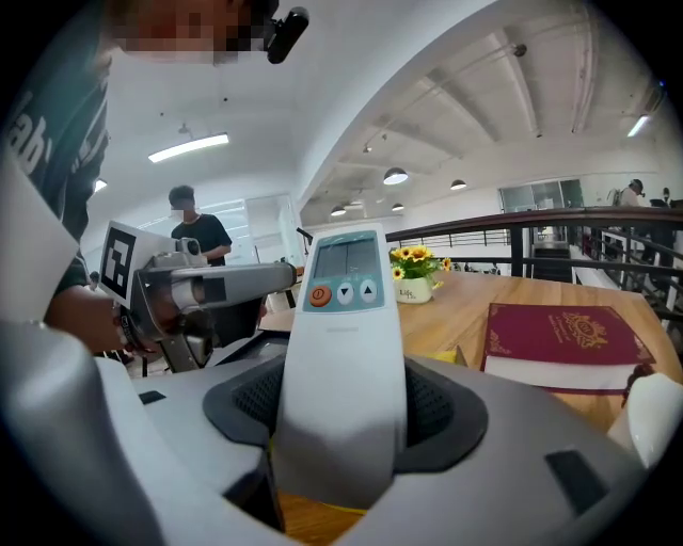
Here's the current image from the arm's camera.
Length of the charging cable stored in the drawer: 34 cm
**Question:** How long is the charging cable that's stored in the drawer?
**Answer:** The charging cable in the drawer is 34 cm long.

**Question:** The surface at column 329, row 266 from the surface at column 308, row 141, distance (m)?
**Answer:** 3.01 m or so.

**Question:** What distance separates the surface at column 404, row 191 from the camera (m)?
**Answer:** The camera is 6.24 m from the surface at column 404, row 191.

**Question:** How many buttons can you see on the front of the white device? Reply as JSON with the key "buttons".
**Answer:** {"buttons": 3}

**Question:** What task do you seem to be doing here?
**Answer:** I seem to be picking up or moving a white handheld device at a wooden table.

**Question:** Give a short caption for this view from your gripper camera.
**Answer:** Gripper holding a white handheld device

**Question:** What's nearer the camera in this picture, the remote control located at column 342, row 352 or the surface at column 308, row 141?
**Answer:** The remote control located at column 342, row 352 sits closer.

